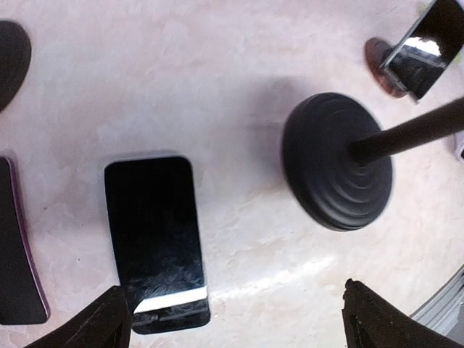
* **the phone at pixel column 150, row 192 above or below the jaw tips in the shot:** Above.
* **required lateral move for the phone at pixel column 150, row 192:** Left.
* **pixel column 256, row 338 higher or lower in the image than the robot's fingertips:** Lower.
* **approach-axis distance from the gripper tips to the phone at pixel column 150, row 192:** 10.1 centimeters.
